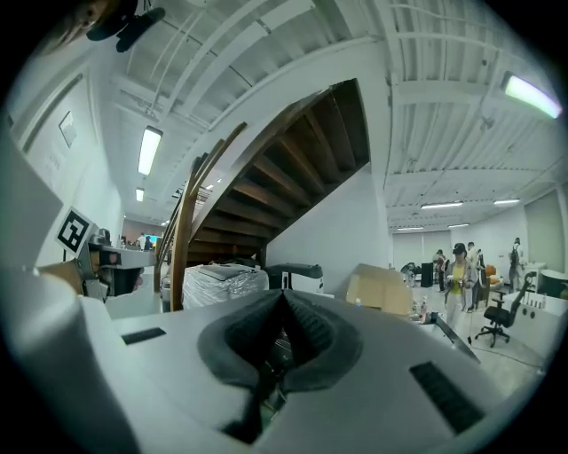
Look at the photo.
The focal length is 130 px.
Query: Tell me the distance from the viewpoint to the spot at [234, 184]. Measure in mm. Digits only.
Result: 1034
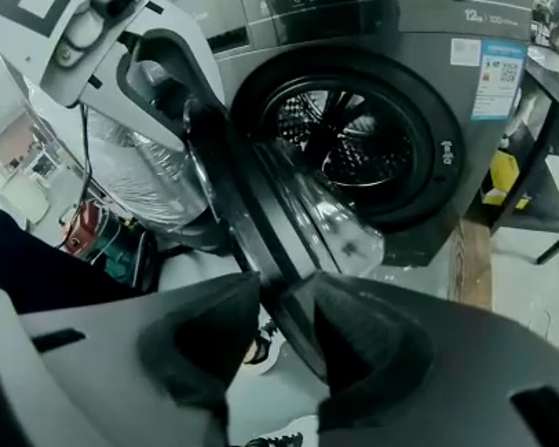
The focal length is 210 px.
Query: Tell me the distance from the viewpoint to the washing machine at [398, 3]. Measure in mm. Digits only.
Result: 126
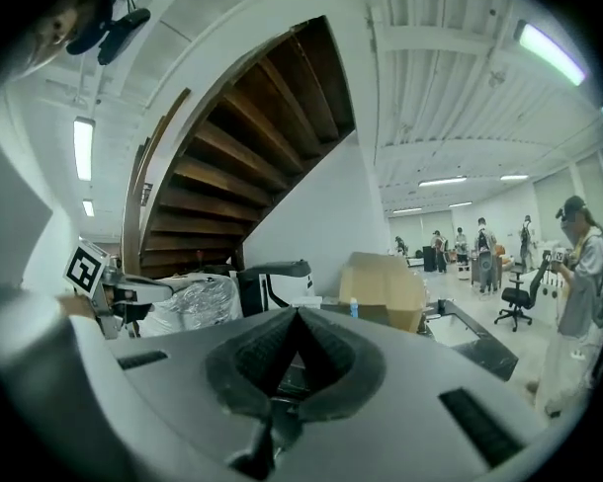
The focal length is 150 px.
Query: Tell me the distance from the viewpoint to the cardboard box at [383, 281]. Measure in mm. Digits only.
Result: 890
